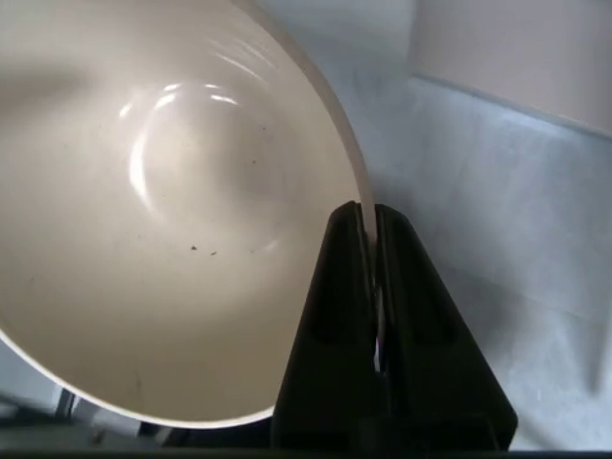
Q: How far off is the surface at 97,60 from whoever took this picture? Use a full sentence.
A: The picture puts the surface at 97,60 at a depth of 0.178 m.
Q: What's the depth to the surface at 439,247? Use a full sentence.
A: The surface at 439,247 has a depth from the camera of 0.702 m.
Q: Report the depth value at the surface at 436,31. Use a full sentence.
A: The picture puts the surface at 436,31 at a depth of 0.575 m.
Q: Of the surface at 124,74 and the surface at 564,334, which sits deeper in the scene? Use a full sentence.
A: Between the surface at 124,74 and the surface at 564,334, the more distant from the lens is the surface at 564,334.
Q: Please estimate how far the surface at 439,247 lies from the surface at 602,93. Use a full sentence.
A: The Euclidean distance from the surface at 439,247 to the surface at 602,93 measures 0.325 m.
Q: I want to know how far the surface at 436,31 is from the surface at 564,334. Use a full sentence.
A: A straight line from the surface at 436,31 to the surface at 564,334 would be 0.523 m long.
